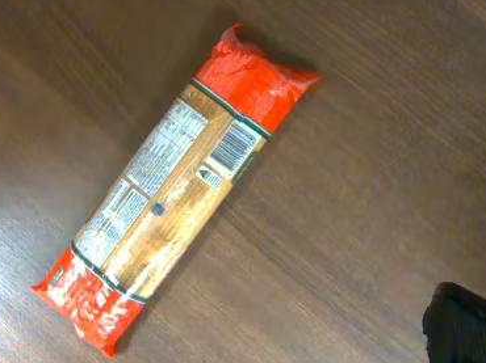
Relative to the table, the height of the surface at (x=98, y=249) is 3.2 cm.
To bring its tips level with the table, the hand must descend 28.5 cm.
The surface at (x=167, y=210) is 3.0 cm above the table.
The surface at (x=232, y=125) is 3.2 cm above the table.
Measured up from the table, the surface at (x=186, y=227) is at 2.4 cm.
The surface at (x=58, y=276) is 2.7 cm above the table.
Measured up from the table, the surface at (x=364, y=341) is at 0.0 cm.
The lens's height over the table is 38.0 cm.
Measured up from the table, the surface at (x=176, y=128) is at 3.3 cm.
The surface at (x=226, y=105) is 3.4 cm above the table.
